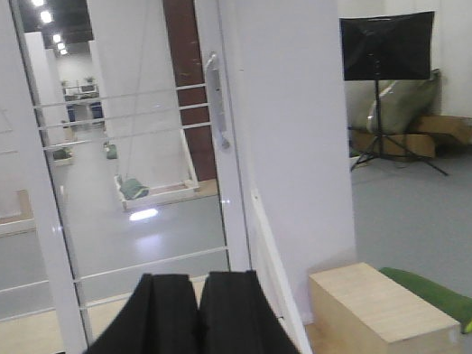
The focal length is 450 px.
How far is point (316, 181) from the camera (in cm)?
163.0
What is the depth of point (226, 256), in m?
1.576
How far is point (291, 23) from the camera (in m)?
1.502
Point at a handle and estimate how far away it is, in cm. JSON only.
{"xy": [212, 65], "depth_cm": 144.2}
